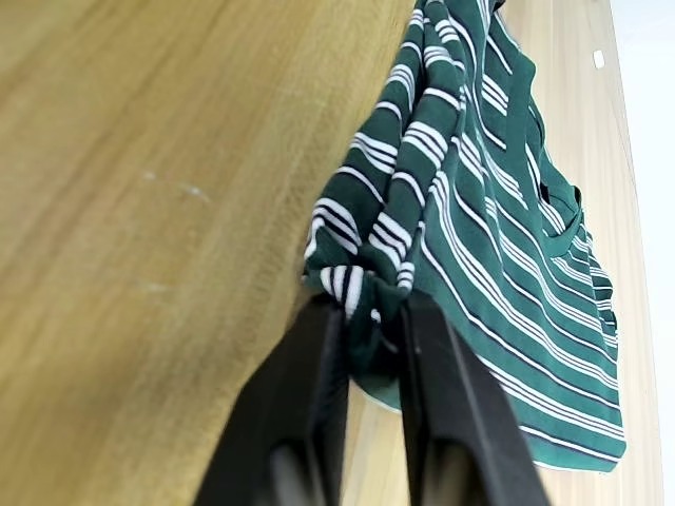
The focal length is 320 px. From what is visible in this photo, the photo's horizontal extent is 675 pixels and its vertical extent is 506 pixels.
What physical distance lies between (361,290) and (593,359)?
246 millimetres

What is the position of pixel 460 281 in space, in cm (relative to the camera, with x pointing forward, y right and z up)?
(13.7, 5.1, -0.5)

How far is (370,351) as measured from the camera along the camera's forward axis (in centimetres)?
8.8

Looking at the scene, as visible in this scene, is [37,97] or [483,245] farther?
[483,245]

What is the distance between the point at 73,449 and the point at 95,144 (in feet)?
0.202

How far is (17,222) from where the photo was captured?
0.059 metres

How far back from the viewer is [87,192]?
66 millimetres

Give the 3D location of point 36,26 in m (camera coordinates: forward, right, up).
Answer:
(0.063, -0.062, 0.050)

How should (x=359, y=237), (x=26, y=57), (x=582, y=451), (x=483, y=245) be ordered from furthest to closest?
1. (x=582, y=451)
2. (x=483, y=245)
3. (x=359, y=237)
4. (x=26, y=57)

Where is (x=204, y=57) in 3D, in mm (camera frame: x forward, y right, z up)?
(87, -37, 58)

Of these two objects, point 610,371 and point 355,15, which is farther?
point 610,371

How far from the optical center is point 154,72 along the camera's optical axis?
0.078 meters

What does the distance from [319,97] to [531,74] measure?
20.6 cm

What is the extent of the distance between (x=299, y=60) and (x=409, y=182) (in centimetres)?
5.6

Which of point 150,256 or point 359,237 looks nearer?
point 150,256

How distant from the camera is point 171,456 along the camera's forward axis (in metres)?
0.071

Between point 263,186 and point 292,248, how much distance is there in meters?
0.020

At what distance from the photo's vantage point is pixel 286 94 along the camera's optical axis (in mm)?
104

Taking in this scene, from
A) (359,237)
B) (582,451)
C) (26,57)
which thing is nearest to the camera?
(26,57)

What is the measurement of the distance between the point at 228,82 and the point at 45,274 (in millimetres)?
67

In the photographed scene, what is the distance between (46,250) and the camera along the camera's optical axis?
0.201 feet

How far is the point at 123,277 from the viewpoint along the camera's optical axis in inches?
2.72

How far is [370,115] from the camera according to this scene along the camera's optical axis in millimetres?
123
